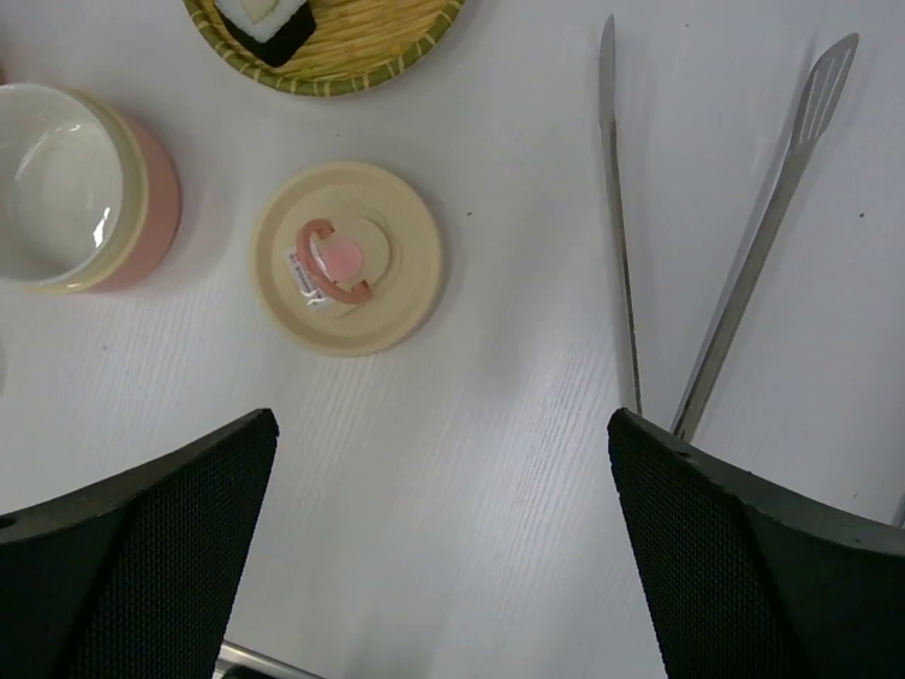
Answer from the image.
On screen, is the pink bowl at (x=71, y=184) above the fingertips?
Yes.

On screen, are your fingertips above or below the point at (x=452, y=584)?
Above.

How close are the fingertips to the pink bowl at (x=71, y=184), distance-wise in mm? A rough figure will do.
324mm.

